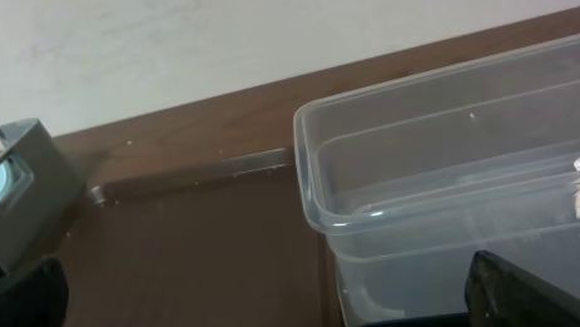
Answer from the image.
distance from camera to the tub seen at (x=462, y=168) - 335 mm
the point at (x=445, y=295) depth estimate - 242 mm
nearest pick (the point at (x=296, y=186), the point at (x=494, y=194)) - The point at (x=494, y=194)
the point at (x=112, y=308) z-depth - 323 mm
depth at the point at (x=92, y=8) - 554 mm
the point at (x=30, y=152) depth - 428 mm
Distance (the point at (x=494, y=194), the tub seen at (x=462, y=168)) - 151 mm
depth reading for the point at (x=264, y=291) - 304 mm
